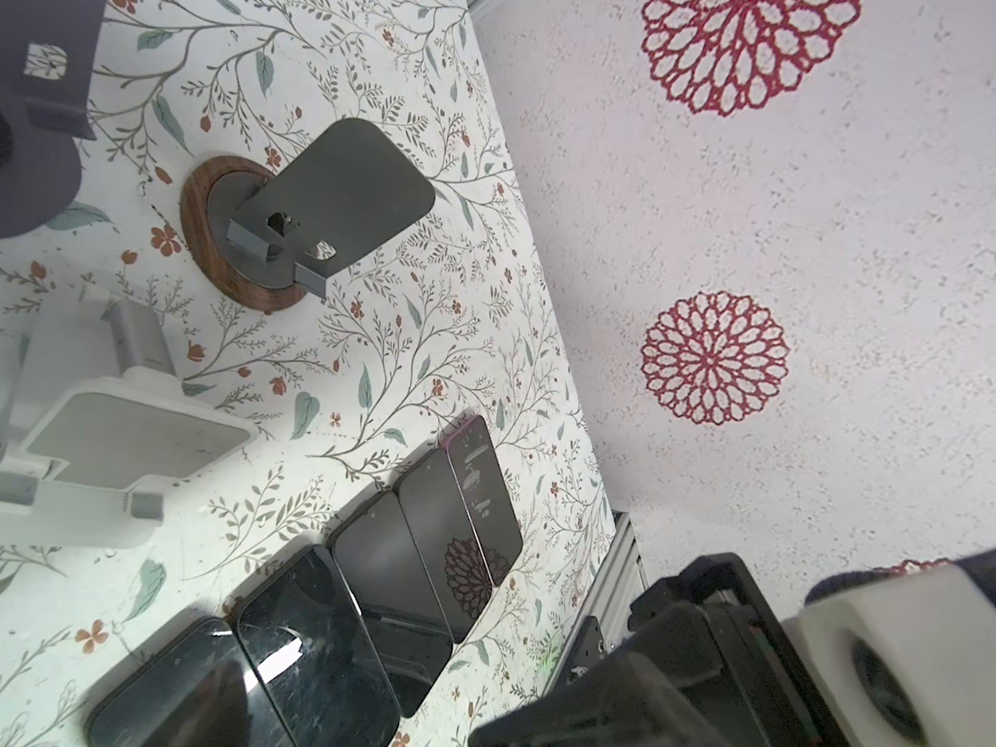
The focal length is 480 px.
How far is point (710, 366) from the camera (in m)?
0.65
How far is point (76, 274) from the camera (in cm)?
24.1
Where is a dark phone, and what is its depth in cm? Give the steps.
Position in the image: (429, 494)
Endpoints: (417, 464), (476, 619)
Size in pixels = √((476 − 417)² + (619 − 464)²) = 166 px
Actual size ≈ 14.5 cm
Distance from the camera = focal length × actual size ÷ size in pixels = 480 × 14.5 ÷ 166 = 41.9 cm
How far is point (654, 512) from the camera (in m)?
0.76
